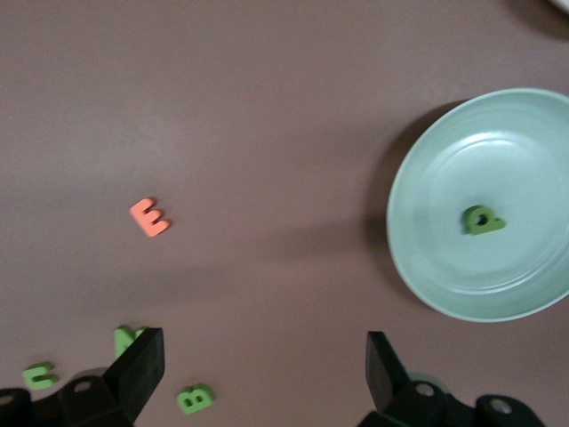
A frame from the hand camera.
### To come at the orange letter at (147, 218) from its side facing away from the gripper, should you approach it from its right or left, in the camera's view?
left

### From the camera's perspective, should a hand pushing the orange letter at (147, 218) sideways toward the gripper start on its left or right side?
left

